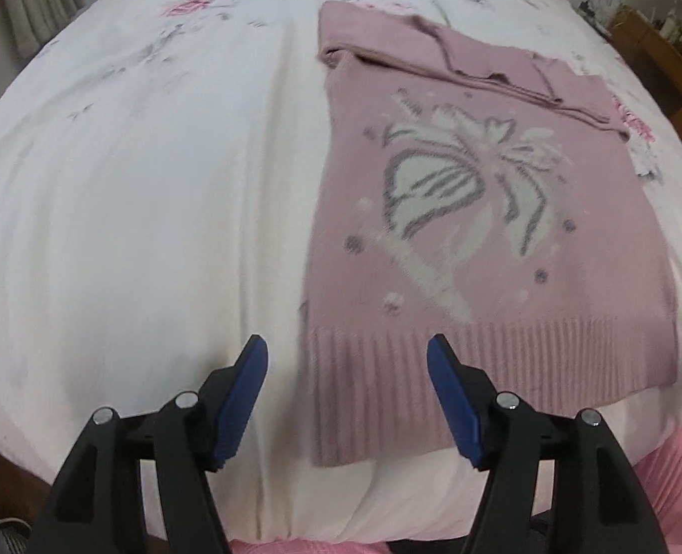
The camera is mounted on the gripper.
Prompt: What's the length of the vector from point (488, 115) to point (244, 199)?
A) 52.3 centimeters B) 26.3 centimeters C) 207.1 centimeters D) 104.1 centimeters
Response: B)

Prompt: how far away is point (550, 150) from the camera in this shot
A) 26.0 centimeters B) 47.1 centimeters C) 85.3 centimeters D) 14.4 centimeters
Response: A)

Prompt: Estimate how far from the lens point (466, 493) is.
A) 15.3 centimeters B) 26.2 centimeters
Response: A)

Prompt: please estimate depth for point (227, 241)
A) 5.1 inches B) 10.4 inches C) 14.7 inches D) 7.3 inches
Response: D)

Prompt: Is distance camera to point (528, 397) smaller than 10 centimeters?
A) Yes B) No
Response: B)

